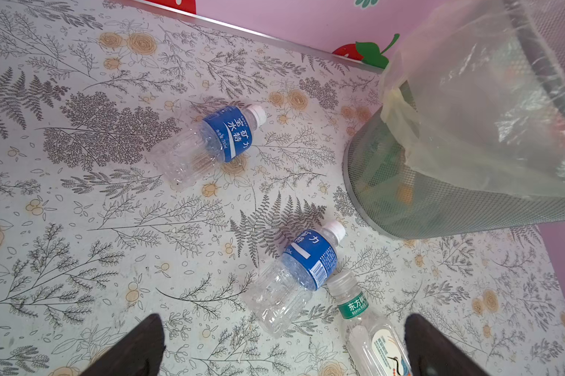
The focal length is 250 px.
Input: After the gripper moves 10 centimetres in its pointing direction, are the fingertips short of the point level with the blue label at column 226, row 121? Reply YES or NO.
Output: YES
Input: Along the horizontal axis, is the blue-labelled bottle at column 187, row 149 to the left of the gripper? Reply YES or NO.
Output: YES
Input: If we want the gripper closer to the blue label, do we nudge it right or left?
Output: left
